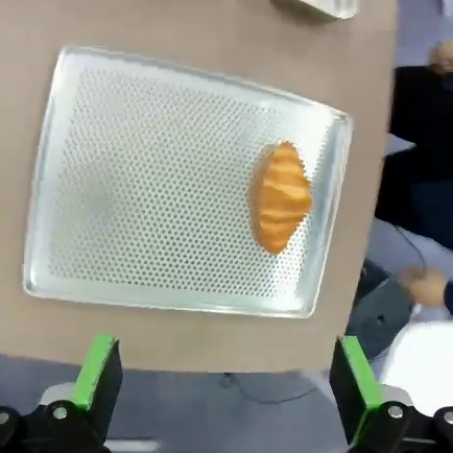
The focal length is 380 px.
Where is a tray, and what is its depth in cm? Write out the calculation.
Location: (132, 189)
Opposite edges: (164, 309), (207, 74)
Size in pixels = √((207 − 164)² + (309 − 74)²) = 239 px
Physical size ≈ 30.8 cm
Depth = focal length × physical size ÷ size in pixels = 380 × 30.8 ÷ 239 = 49.0 cm
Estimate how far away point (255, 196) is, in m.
0.502
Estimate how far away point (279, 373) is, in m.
1.658
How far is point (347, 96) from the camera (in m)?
0.524
